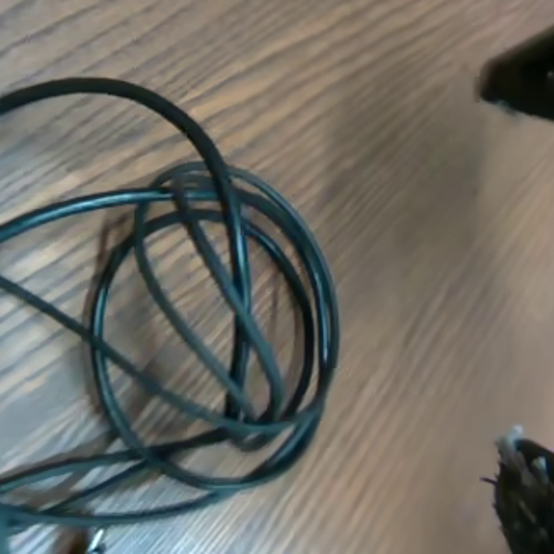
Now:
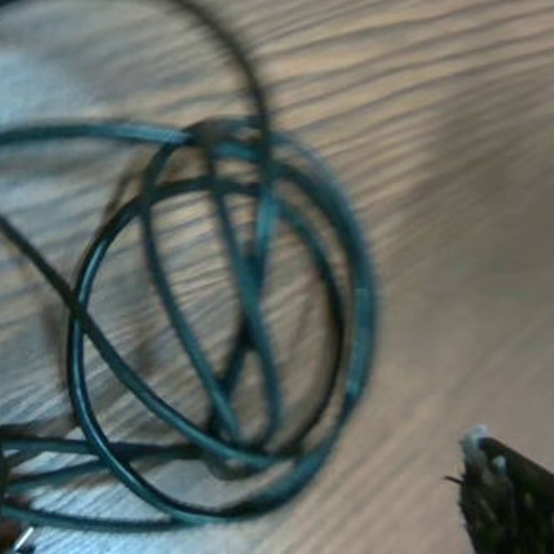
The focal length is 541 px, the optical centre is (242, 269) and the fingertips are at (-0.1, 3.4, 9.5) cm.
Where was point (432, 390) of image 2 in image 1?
[390, 340]
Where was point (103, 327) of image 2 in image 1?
[121, 351]
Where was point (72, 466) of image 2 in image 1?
[117, 475]
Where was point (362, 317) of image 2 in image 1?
[321, 296]
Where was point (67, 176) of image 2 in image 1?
[59, 240]
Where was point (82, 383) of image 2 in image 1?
[113, 401]
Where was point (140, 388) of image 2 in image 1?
[163, 391]
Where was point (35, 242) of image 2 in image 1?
[47, 299]
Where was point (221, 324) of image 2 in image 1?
[213, 324]
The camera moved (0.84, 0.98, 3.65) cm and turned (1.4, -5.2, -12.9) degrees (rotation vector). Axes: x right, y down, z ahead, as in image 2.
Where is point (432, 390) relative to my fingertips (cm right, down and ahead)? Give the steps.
Same point in image 1: (390, 340)
Lens distortion: small
With the camera's turn undone = (390, 340) rotated by (-1.4, 5.2, 12.9) degrees = (423, 394)
Parallax in x = 423 - 432 = -9 px, too small to triangulate
Estimated depth ≈ 24.3 cm
Right of the camera = (x - centre x) * depth / focal length = (432 - 242) * 24.3 / 541 = 8.5 cm
Down from the camera = (y - centre y) * depth / focal length = (390 - 269) * 24.3 / 541 = 5.4 cm
From the fingertips = (right, down, depth) - fingertips = (8.5, 5.4, 24.3) - (-0.1, 3.4, 9.5) = (8.6, 2.0, 14.8) cm
If I closed now, would that point be between the fingertips? no
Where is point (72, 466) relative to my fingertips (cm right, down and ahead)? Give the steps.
Same point in image 1: (117, 475)
Lens distortion: small
With the camera's turn undone = (117, 475) rotated by (-1.4, 5.2, 12.9) degrees = (123, 458)
Parallax in x = 123 - 72 = 51 px
Pixels from centre = 123 - 242 = -119 px
Depth = (focal length * move right - pixels from centre * move ahead) / parallax = (541 * 0.84 - (-119) * 3.65) / 51 = (454.44 - (-434.35)) / 51 = 888.79 / 51 = 17.4 cm
Right of the camera = (x - centre x) * depth / focal length = (72 - 242) * 17.4 / 541 = -5.5 cm
Down from the camera = (y - centre y) * depth / focal length = (466 - 269) * 17.4 / 541 = 6.3 cm
From the fingertips = (right, down, depth) - fingertips = (-5.5, 6.3, 17.4) - (-0.1, 3.4, 9.5) = (-5.4, 2.9, 7.9) cm
If I closed now, would that point be between the fingertips? no
